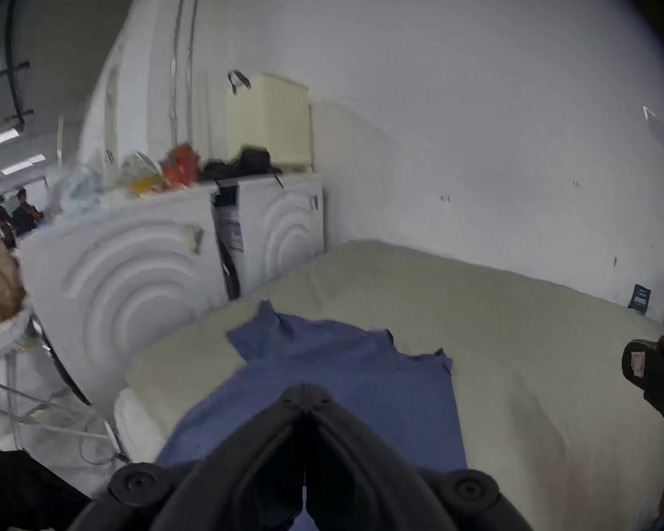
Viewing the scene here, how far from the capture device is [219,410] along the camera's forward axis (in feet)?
0.981

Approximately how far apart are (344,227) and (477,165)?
768mm

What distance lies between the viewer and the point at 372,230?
1266 mm

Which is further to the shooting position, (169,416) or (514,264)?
(514,264)

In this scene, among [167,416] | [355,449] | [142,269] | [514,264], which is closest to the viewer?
[355,449]

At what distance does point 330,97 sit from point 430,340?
126.5 centimetres

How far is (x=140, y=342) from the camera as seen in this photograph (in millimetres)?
470

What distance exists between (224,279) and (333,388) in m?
0.534

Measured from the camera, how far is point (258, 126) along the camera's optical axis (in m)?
0.886

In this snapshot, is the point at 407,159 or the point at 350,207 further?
the point at 350,207

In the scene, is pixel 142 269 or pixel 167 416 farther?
pixel 142 269

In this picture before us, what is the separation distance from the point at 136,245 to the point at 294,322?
1.412 ft

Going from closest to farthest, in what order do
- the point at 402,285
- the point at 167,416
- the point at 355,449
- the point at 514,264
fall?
the point at 355,449, the point at 167,416, the point at 402,285, the point at 514,264

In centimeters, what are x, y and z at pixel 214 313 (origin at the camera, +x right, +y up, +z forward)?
(-30.8, -12.2, 57.2)

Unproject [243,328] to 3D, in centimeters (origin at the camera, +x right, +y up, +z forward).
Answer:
(-20.0, -14.2, 50.4)

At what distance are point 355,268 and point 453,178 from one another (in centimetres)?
63.7

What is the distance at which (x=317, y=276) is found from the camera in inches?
31.29

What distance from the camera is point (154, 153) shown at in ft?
3.581

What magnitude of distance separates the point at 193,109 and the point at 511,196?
187.5 cm

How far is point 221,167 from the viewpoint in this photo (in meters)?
0.802

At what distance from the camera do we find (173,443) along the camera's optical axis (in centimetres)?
23.5

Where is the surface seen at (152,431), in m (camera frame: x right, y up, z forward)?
(-0.289, -0.268, 0.251)

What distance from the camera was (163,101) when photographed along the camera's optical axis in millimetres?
1020
